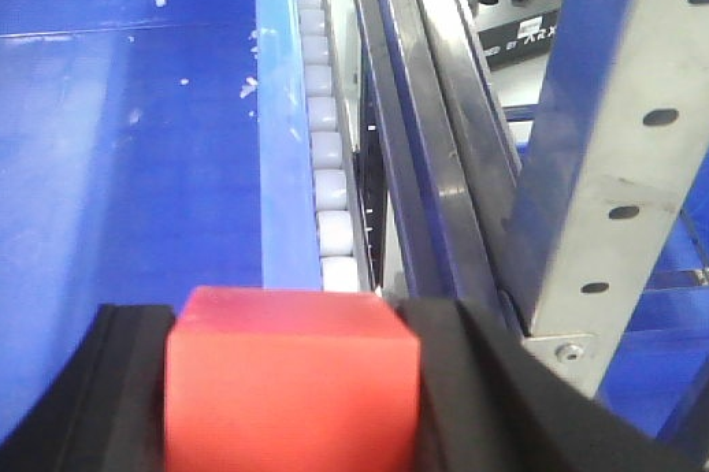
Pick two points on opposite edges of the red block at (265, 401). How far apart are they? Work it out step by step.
True size ~ 3.2 cm
Edges: (166, 401), (416, 401)
Size in pixels = 416 - 166 = 250 px
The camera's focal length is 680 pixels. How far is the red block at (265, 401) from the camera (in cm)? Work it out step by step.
Depth = focal length * true size / size in pixels = 680 * 3.2 / 250 = 8.7 cm
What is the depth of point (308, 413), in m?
0.086
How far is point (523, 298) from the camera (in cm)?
33.9
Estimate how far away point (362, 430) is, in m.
0.086
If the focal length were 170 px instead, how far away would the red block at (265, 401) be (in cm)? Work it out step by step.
Depth = focal length * true size / size in pixels = 170 * 3.2 / 250 = 2.2 cm
